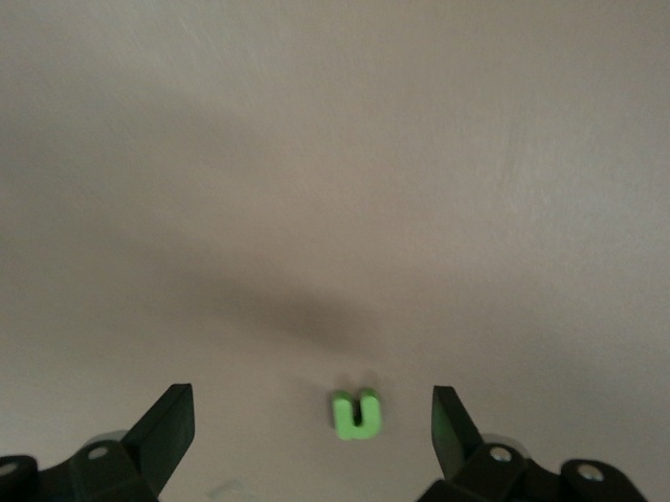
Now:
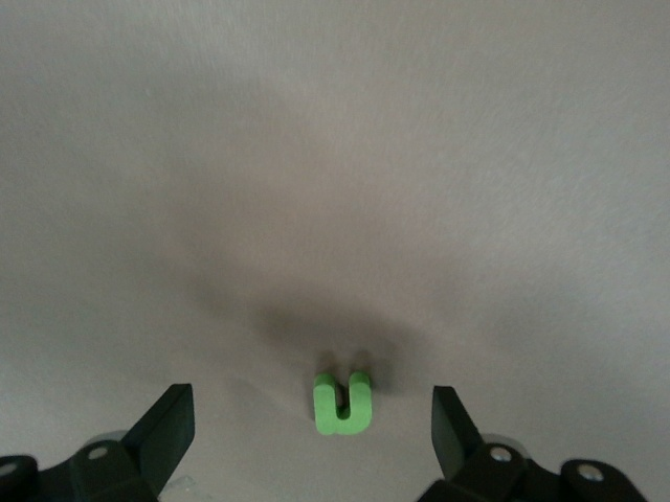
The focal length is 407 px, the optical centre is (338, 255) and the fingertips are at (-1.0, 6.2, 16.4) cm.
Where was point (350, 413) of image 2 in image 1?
[364, 421]
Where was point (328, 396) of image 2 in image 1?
[344, 407]
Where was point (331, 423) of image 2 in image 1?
[348, 429]
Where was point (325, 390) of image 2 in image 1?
[341, 403]
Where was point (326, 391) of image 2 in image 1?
[342, 404]
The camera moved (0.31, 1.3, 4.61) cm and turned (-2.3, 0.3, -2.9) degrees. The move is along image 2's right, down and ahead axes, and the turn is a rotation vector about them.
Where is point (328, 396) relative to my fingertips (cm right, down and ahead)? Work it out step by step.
Match in image 1: (344, 407)
Lens distortion: small
Corrected for the turn = (344, 407) rotated by (2.3, -0.3, 2.9) degrees = (335, 389)
Shift in x = 335 − 328 = 7 px, too small to triangulate
Estimated depth ≈ 16.1 cm
Right of the camera = (x − centre x) × depth ÷ focal length = (328 − 338) × 16.1 ÷ 407 = -0.4 cm
Down from the camera = (y − centre y) × depth ÷ focal length = (396 − 255) × 16.1 ÷ 407 = 5.6 cm
From the fingertips = (right, down, depth) − fingertips = (-0.4, 5.6, 16.1) − (-1.0, 6.2, 16.4) = (0.6, -0.6, -0.3) cm
Between the fingers? yes
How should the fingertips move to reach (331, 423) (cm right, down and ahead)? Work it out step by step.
Match in image 1: (348, 429)
Lens distortion: small, but there's too little parallax to triangulate reliably
Estimated depth ≈ 16.3 cm
Right of the camera = (x − centre x) × depth ÷ focal length = (331 − 338) × 16.3 ÷ 407 = -0.3 cm
Down from the camera = (y − centre y) × depth ÷ focal length = (423 − 255) × 16.3 ÷ 407 = 6.7 cm
From the fingertips = (right, down, depth) − fingertips = (-0.3, 6.7, 16.3) − (-1.0, 6.2, 16.4) = (0.7, 0.5, -0.1) cm
Between the fingers? yes
